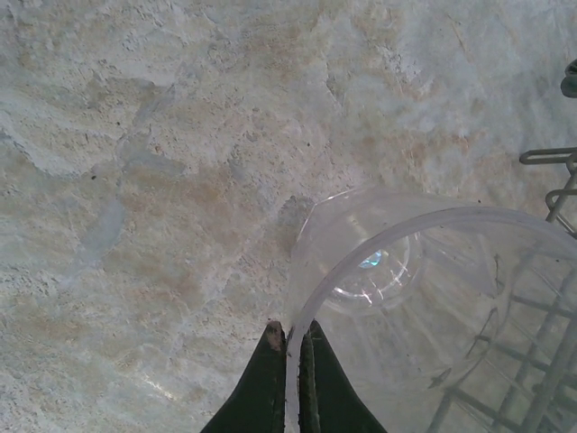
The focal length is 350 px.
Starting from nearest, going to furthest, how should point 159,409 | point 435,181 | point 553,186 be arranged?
1. point 159,409
2. point 435,181
3. point 553,186

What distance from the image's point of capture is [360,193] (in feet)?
0.611

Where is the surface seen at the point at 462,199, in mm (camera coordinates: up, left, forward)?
(12, -112, 225)

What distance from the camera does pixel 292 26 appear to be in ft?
0.531

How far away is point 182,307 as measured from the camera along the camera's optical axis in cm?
14.7

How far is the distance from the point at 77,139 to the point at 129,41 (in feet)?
0.136

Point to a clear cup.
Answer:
(406, 298)

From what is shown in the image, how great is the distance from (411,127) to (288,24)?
0.089 m

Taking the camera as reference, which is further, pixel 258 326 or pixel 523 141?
pixel 523 141

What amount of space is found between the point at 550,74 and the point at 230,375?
0.306 m

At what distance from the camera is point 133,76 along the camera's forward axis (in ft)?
0.435

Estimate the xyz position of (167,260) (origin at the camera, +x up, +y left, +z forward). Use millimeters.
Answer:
(-17, 49, 143)

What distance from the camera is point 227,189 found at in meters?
0.153

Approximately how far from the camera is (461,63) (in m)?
0.217

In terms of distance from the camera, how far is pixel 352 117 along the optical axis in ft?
0.594

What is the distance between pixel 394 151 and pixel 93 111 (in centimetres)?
14.7

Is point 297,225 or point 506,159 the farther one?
point 506,159

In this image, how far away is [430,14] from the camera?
202 millimetres
